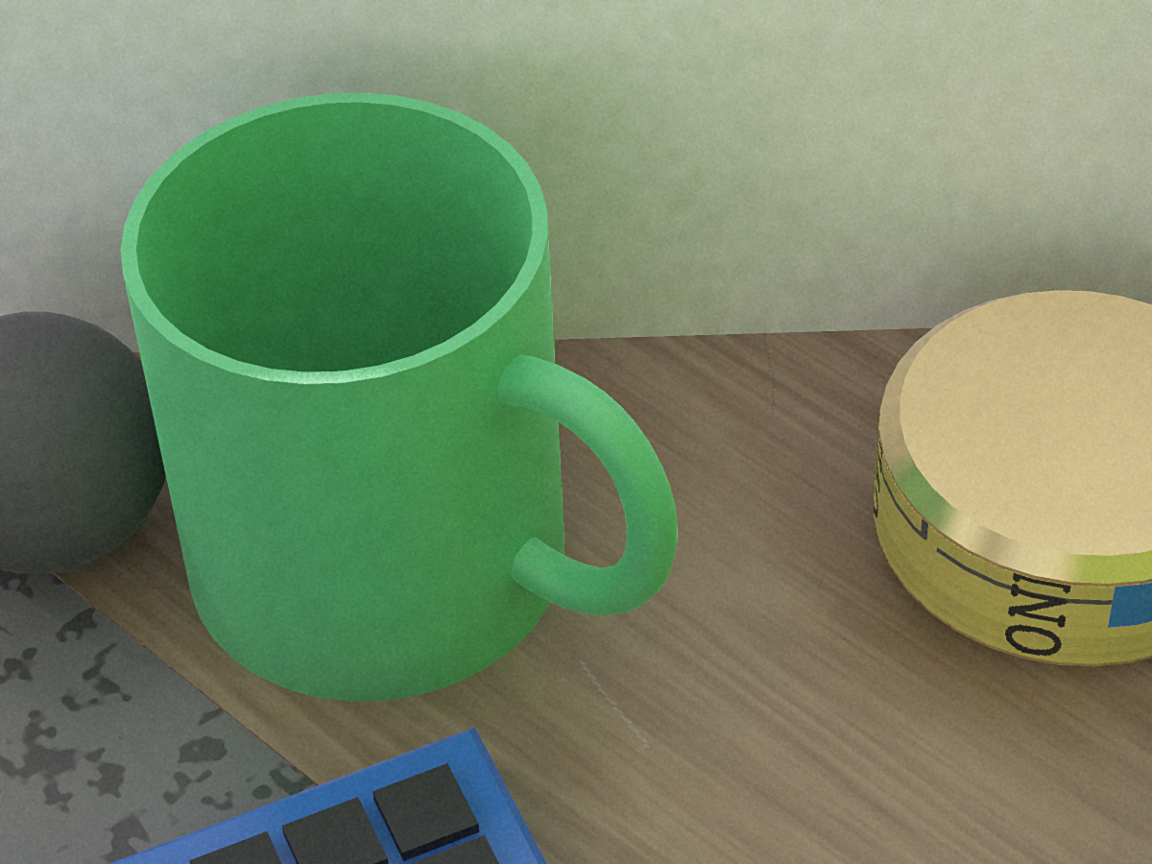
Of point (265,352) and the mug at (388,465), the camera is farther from point (265,352).
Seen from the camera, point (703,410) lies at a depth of 620 millimetres.
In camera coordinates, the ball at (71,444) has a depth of 555 millimetres.
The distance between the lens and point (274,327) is 589 millimetres.
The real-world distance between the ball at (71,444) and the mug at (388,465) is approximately 80 millimetres.
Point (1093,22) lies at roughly 570 millimetres from the camera.
